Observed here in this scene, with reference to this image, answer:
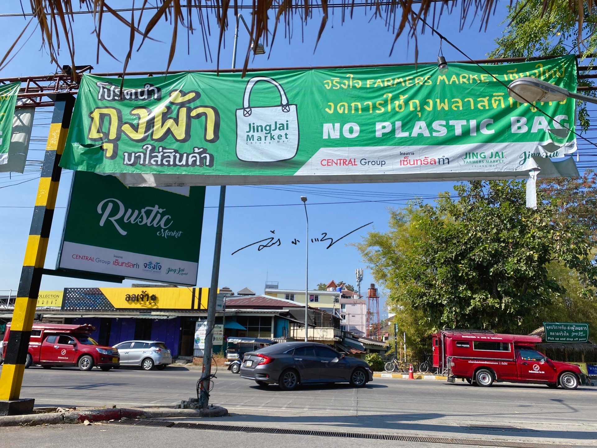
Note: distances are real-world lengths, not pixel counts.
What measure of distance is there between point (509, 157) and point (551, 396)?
11555 millimetres

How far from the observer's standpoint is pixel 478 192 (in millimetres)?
25891

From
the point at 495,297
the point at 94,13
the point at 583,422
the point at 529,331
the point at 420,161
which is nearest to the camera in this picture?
the point at 94,13

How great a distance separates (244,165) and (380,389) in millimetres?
10484

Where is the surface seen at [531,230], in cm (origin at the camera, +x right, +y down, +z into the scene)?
(1219, 32, 2311)

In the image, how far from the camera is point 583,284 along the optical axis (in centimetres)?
2628

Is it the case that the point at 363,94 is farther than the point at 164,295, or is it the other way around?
the point at 164,295

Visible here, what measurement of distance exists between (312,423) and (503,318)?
63.2 ft

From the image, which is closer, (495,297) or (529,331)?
(495,297)

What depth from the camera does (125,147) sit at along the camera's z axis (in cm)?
725

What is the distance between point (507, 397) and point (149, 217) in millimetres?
12153

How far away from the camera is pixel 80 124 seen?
24.7ft

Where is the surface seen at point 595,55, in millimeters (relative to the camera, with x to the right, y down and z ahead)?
(4771, -2706, 7098)

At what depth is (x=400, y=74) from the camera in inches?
279

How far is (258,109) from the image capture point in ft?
23.7

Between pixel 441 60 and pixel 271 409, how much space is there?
7.74 metres

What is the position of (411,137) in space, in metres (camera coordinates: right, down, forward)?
(1.73, -1.32, 6.77)

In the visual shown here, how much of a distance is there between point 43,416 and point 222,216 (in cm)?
439

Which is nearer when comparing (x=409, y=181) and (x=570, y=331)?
(x=409, y=181)

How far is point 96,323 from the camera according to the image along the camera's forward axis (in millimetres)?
32656

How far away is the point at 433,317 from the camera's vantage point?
25.0 metres

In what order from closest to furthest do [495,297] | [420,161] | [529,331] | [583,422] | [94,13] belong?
[94,13], [420,161], [583,422], [495,297], [529,331]

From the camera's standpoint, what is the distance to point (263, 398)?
11688mm
